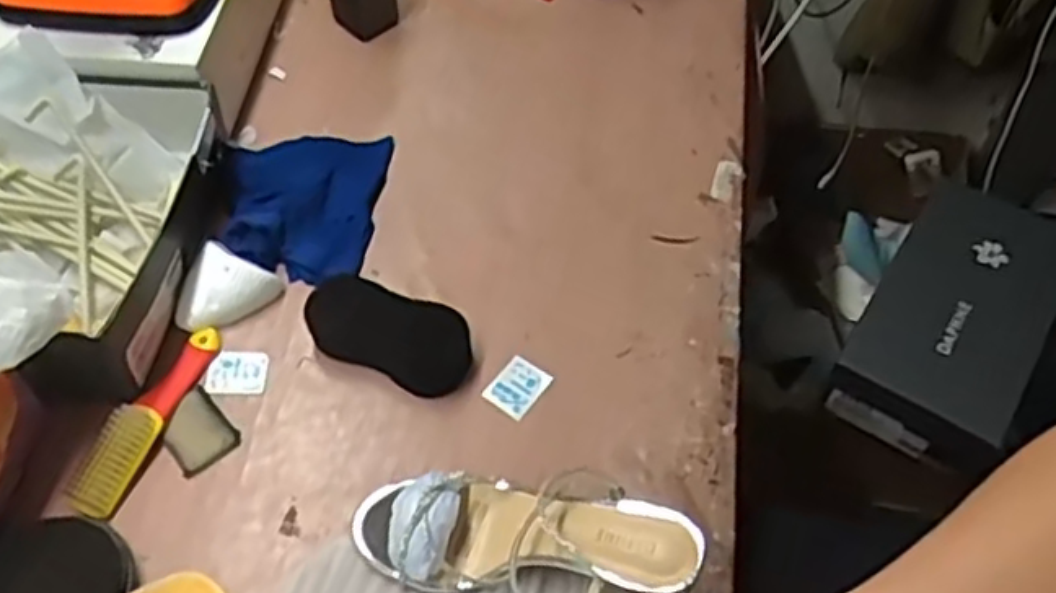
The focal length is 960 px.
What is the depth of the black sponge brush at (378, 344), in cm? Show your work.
Edges: (303, 310), (474, 367)
Real span across the view ≈ 13.8 cm
Span in the image = √((474 - 303)² + (367 - 310)²) = 180 px
Depth = focal length × real span / span in the image = 960 × 13.8 / 180 = 73.6 cm
